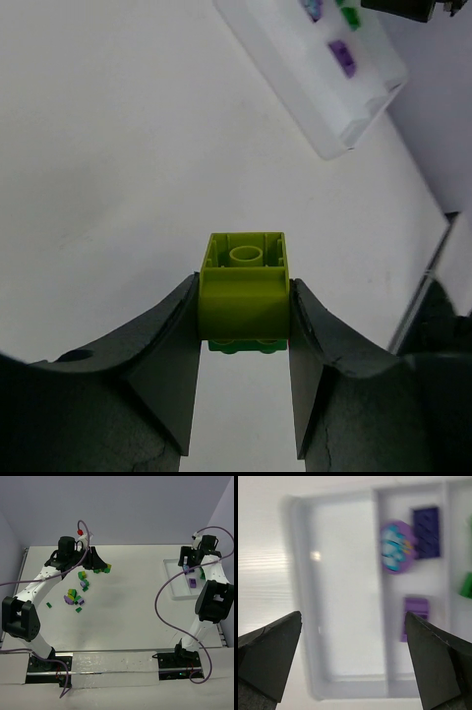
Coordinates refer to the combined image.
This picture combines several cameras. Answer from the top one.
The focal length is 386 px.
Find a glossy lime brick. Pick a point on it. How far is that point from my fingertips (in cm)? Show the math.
Where the fingertips would meet: at (246, 284), depth ~ 14.9 cm
Glossy lime brick: at (244, 285), depth ~ 13.3 cm
Forward = object depth - fingertip depth = 13.3 - 14.9 = -1.6 cm
Right of the fingertips ~ 0.0 cm
Down from the fingertips ~ -0.1 cm
Distance = sqrt(forward**2 + right**2 + down**2) = sqrt((-1.6)**2 + 0.0**2 + (-0.1)**2) = 1.6 cm
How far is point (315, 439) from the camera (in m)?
0.079
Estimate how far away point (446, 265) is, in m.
0.696
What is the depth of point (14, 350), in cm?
29.1
